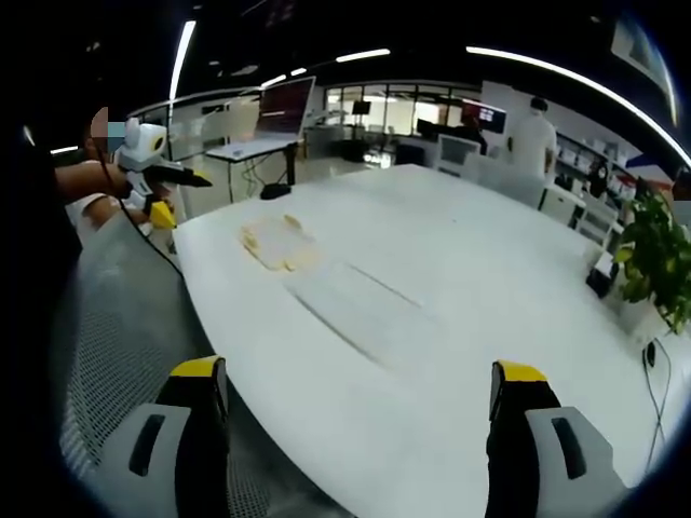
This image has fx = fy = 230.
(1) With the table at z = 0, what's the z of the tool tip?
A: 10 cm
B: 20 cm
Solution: A
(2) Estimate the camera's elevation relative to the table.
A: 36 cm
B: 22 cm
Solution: B
